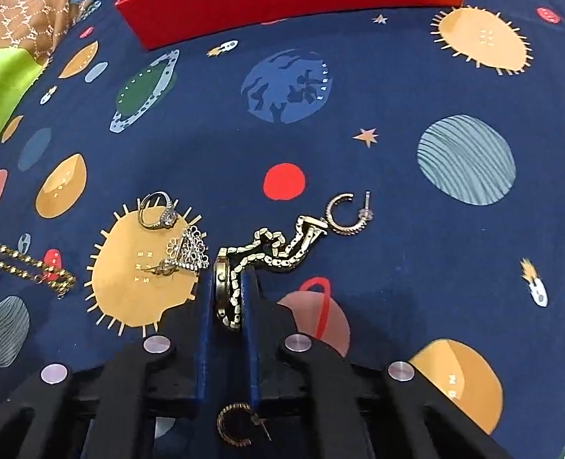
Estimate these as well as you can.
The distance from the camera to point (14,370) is 0.135 m.
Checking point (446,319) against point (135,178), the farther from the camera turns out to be point (135,178).
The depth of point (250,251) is 0.132 m.
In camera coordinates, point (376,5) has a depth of 0.176 m.
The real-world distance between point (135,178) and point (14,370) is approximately 0.140 m.
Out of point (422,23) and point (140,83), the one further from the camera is point (140,83).
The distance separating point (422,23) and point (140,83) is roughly 0.194 m.
